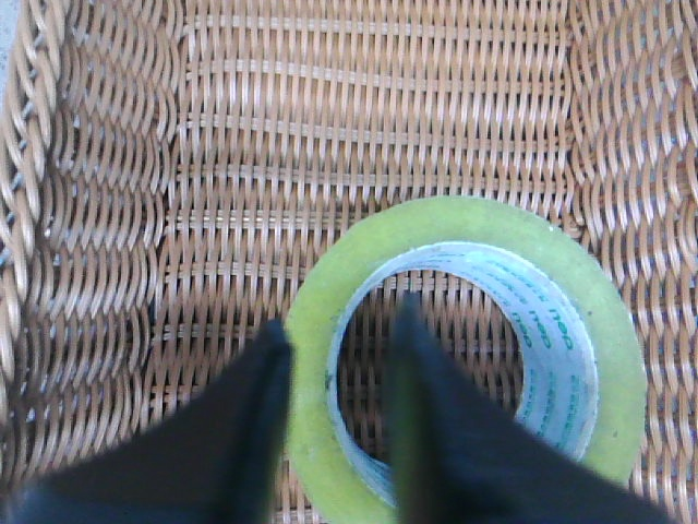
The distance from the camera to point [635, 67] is 21.6 cm.
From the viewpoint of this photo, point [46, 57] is 16.6 cm away.
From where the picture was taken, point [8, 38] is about 23.3 cm away.
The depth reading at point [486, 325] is 21.7 cm.
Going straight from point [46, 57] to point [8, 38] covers 9.1 cm.
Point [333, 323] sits 15.6 cm from the camera.
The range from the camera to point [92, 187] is 18.1 cm.
